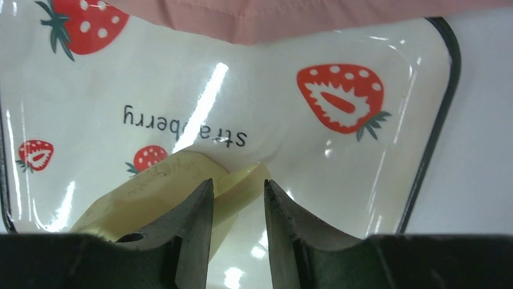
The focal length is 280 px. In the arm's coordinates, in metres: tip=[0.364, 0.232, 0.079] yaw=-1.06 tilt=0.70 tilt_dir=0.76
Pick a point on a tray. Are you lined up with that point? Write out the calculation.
Tray: at (355, 166)
Going straight down, the gripper lands at: (256, 158)
Gap right in the image: about 0.072 m
Gap up in the image: about -0.003 m
Image right, in the arm's axes = (cos(yaw), sin(yaw)) = (cos(-1.06), sin(-1.06)) = (0.489, -0.872)
Image up, in the arm's axes = (-sin(yaw), cos(yaw)) = (0.872, 0.489)
Move = gap right * image right + gap up * image up = 0.072 * (0.489, -0.872) + (-0.003) * (0.872, 0.489) = (0.033, -0.064) m
Goal = tip + move = (0.364, 0.232) + (0.033, -0.064) = (0.397, 0.168) m
Distance to move = sqrt(0.033^2 + (-0.064)^2) = 0.072 m
Lined up (within 0.02 m)? 0.072 >= 0.02, so no
